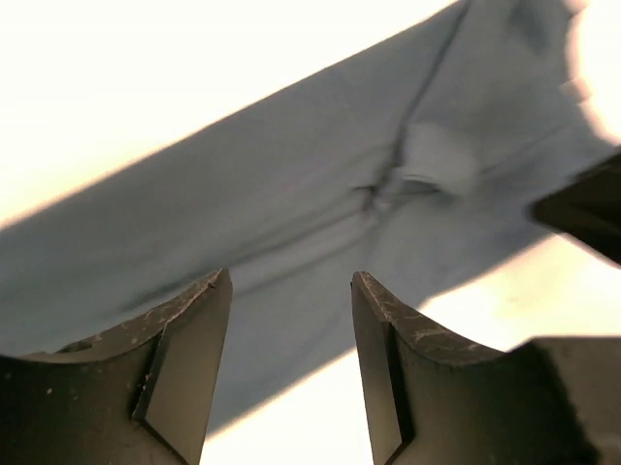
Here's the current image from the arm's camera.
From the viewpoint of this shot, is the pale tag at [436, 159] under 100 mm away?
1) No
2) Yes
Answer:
1
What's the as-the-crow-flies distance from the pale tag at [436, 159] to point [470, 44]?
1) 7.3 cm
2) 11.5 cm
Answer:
2
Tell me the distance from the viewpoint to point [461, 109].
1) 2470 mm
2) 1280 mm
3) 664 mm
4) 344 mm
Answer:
4
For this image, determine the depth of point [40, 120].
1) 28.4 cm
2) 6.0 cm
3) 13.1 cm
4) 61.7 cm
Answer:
1
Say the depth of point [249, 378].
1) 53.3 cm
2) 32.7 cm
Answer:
2
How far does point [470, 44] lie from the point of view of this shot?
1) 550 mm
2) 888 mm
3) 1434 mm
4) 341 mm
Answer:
4
